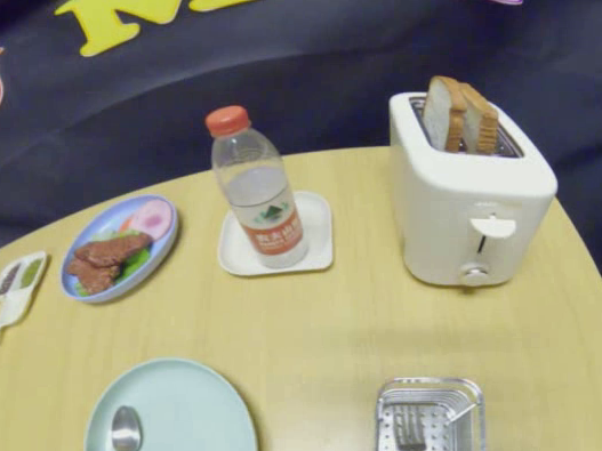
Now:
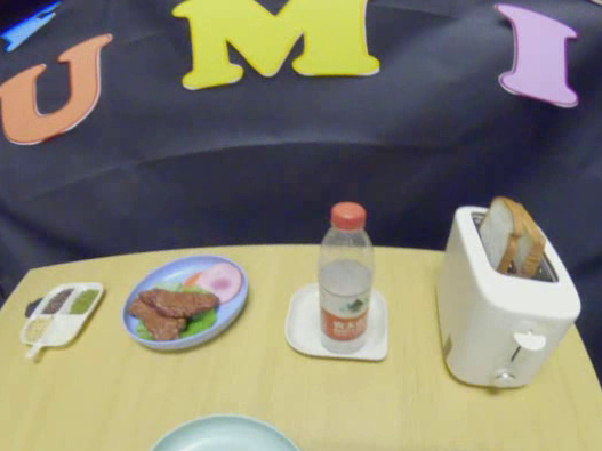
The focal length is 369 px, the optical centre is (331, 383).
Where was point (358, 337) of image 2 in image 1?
[294, 247]
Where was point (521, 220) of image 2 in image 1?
[463, 95]
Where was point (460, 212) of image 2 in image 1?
[396, 99]
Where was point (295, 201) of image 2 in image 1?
hidden
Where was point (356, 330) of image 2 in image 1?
[288, 240]
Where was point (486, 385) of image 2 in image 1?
[455, 284]
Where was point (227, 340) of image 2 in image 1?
[162, 278]
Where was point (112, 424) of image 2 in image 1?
[66, 388]
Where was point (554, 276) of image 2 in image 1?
[519, 152]
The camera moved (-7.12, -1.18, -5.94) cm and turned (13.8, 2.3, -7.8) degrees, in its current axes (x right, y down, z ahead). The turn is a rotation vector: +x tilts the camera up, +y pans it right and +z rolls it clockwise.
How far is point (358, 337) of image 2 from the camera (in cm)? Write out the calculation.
Same point in image 1: (294, 247)
Lens distortion: too large to triangulate
Depth by eye ≈ 45.3 cm
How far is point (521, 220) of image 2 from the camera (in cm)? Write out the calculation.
Same point in image 1: (463, 95)
Lens distortion: too large to triangulate
Depth by eye ≈ 33.3 cm
